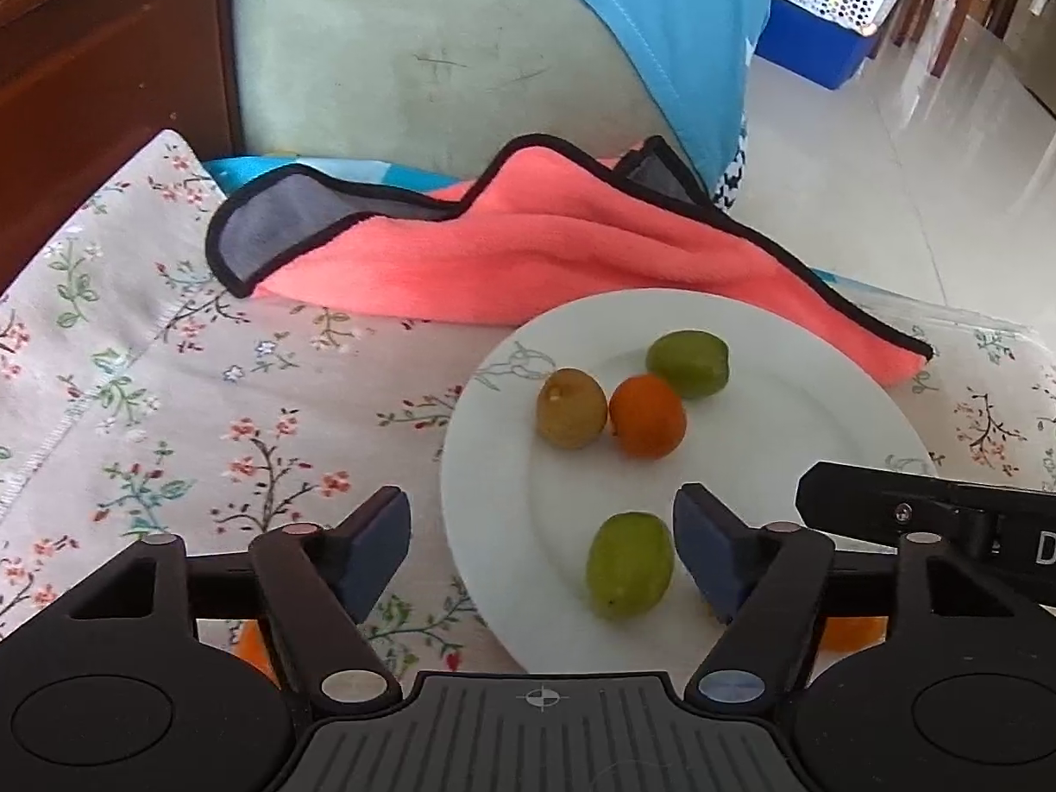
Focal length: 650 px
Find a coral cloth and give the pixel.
[544, 257]

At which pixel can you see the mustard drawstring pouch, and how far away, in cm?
I can't answer that: there isn't a mustard drawstring pouch in the photo.

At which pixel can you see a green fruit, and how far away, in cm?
[628, 565], 18.8 cm

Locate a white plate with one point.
[803, 404]

